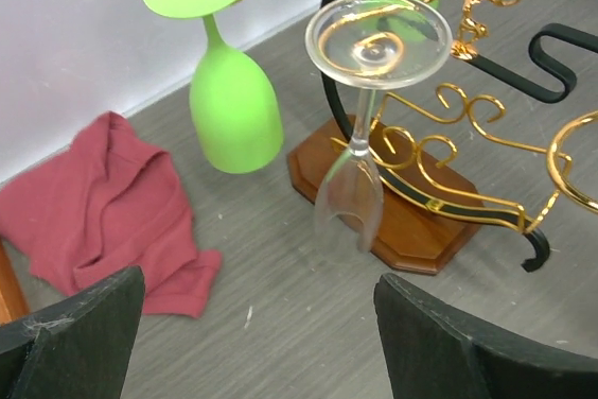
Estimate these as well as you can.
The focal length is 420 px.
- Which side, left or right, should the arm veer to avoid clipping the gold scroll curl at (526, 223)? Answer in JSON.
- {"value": "left"}
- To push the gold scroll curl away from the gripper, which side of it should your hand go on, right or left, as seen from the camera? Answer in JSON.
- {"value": "left"}
